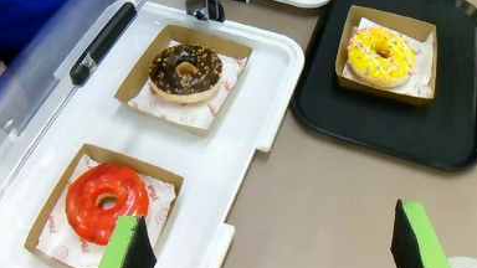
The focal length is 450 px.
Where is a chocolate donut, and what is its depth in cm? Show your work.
Pixel: (185, 71)
Endpoints: (149, 74), (220, 74)
Size in the image = 220 − 149 = 71 px
Real size ≈ 9.0 cm
Distance = focal length × real size / size in the image = 450 × 9.0 / 71 = 57.0 cm
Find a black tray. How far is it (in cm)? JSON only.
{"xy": [440, 135], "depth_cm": 54.1}
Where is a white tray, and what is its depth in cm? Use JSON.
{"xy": [210, 163], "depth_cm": 51.7}
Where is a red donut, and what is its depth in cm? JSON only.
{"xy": [108, 181], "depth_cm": 46.3}
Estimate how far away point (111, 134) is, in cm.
53.7
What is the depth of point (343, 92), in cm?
58.5
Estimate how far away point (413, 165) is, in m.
0.514
